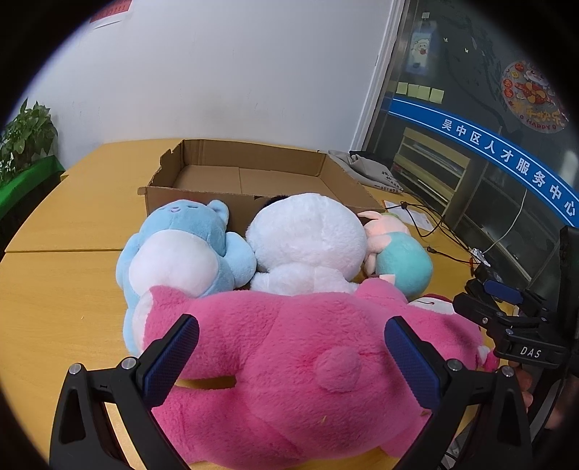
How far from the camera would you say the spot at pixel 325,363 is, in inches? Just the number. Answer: 4.1
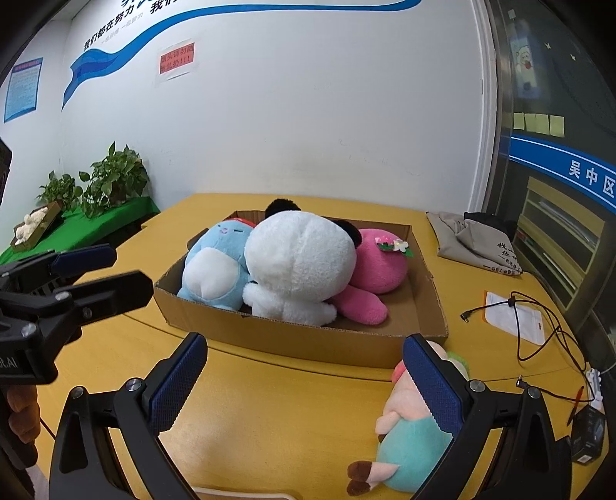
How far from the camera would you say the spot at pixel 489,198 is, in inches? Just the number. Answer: 29.8
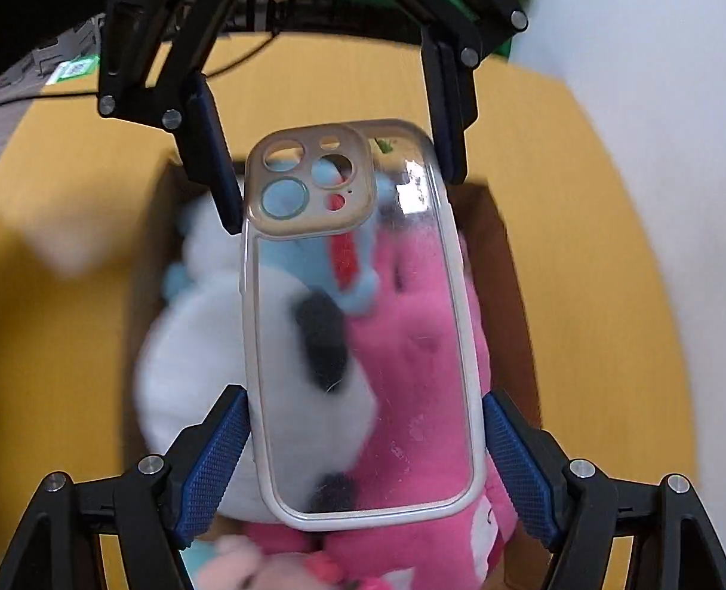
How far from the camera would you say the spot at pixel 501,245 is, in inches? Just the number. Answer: 14.4
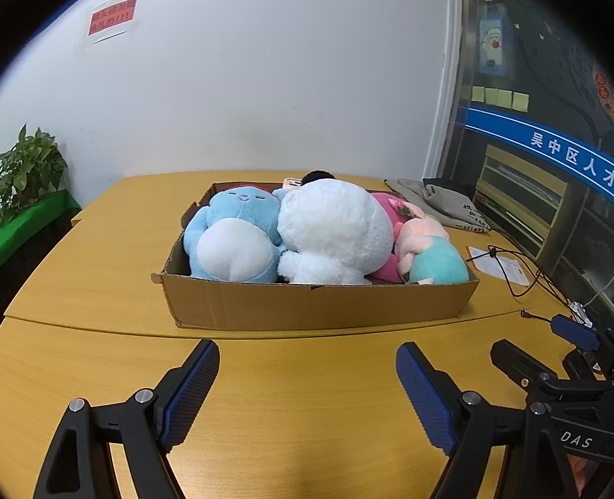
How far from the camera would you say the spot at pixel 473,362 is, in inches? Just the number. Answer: 11.8
